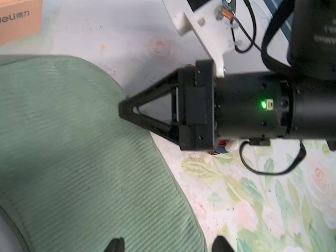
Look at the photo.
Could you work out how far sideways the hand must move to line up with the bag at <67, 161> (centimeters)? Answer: left: 9.0 centimeters
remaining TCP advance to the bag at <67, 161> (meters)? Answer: approx. 0.091 meters
